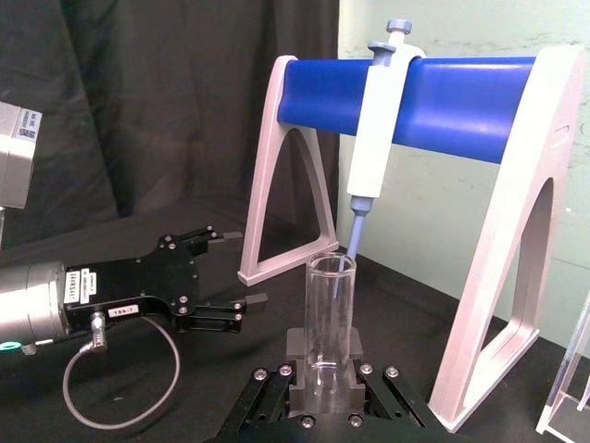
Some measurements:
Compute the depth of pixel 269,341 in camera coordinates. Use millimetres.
387
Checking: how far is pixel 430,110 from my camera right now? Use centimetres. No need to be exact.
28
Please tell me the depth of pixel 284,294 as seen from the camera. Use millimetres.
465
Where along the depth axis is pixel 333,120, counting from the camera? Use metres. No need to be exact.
0.35
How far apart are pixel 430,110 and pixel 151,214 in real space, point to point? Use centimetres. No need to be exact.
58
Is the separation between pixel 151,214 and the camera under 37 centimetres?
no
